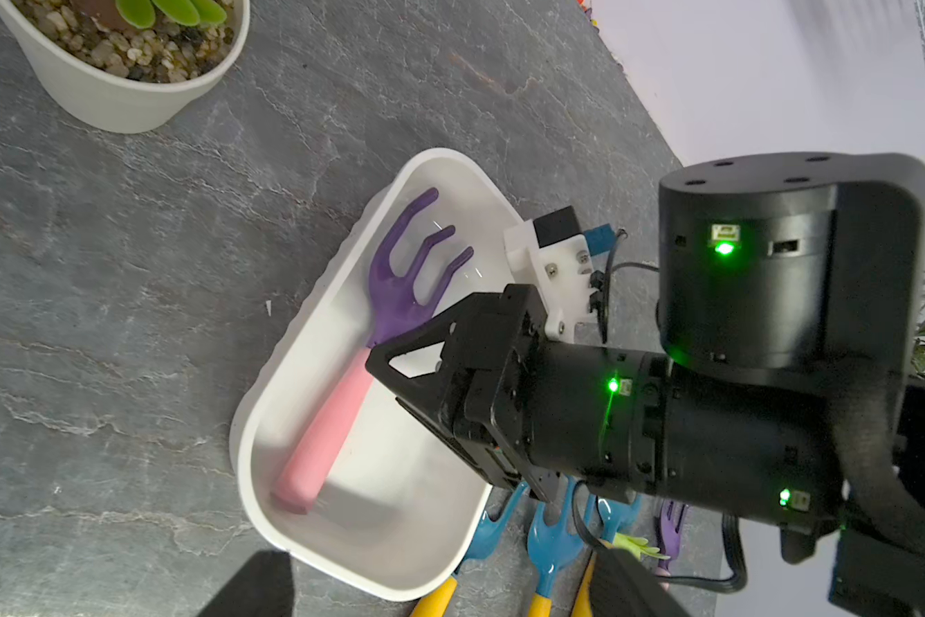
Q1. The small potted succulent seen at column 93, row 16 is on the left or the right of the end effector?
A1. left

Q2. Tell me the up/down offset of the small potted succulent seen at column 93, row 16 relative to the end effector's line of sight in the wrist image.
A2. up by 4.0 inches

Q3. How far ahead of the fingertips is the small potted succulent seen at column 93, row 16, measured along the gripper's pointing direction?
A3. 5.6 inches

